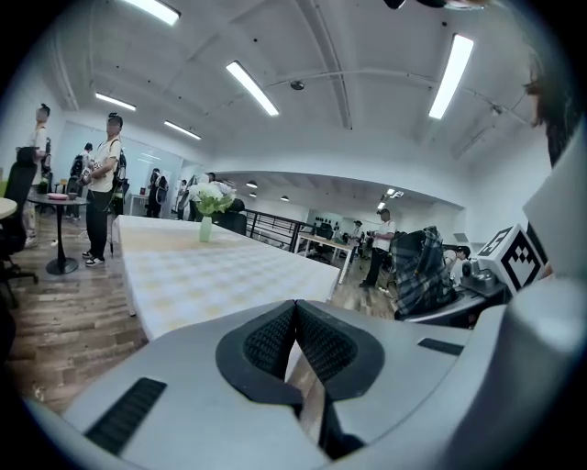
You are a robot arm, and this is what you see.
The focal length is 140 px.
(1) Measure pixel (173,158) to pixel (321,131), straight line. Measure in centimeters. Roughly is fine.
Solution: 583 cm
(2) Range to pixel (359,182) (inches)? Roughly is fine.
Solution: 128 in
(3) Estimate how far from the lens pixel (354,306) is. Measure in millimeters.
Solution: 2174 mm
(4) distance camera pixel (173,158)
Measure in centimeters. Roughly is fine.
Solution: 424 cm
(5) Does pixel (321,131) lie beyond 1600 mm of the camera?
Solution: yes
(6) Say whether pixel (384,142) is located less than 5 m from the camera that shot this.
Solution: yes
